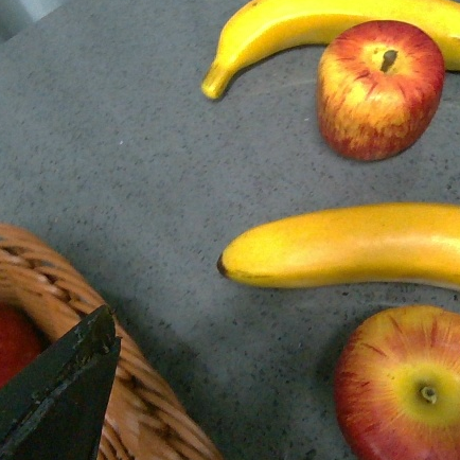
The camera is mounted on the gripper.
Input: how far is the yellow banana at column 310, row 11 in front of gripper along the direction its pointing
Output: 24.2 centimetres.
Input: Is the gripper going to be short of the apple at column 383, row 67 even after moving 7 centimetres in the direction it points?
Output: Yes.
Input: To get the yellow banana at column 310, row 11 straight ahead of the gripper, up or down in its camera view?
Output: Up.
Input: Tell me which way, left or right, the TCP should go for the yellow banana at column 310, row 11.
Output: Right.
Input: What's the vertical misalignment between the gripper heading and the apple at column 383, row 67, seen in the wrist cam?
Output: 3.0 centimetres up.
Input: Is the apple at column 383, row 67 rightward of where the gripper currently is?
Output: Yes.
